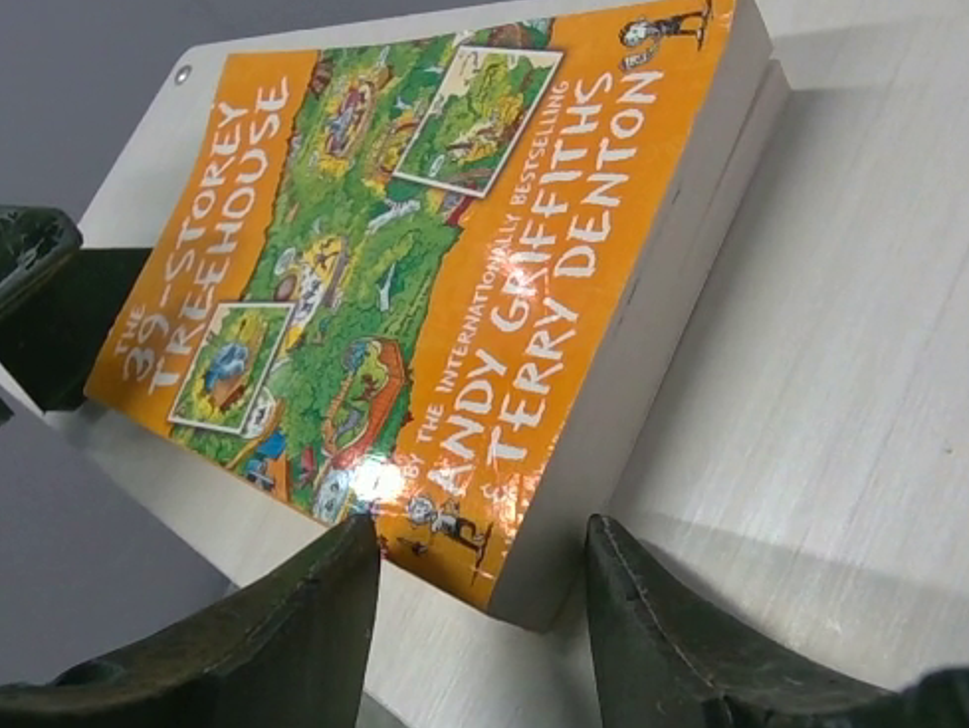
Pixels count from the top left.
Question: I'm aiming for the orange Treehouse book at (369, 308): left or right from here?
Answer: Left.

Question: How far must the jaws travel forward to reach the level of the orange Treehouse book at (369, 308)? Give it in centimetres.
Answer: 5.8 centimetres.

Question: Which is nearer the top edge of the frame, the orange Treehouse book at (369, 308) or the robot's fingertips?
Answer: The orange Treehouse book at (369, 308).

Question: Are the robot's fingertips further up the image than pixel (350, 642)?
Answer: Yes.

